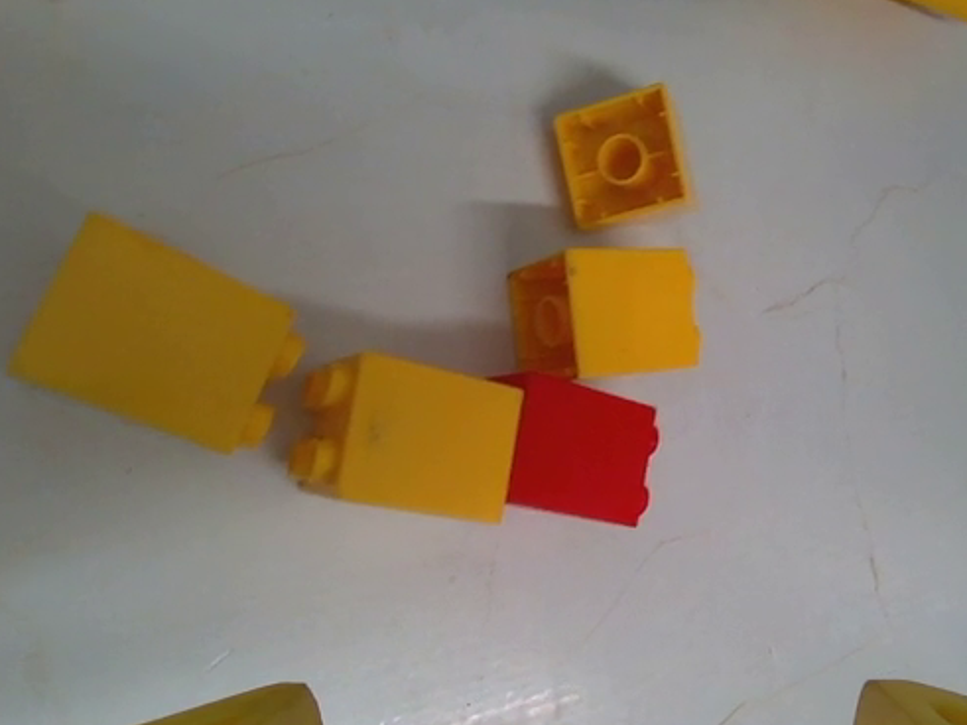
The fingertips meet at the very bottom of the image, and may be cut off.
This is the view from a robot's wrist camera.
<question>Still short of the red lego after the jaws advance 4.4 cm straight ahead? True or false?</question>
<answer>true</answer>
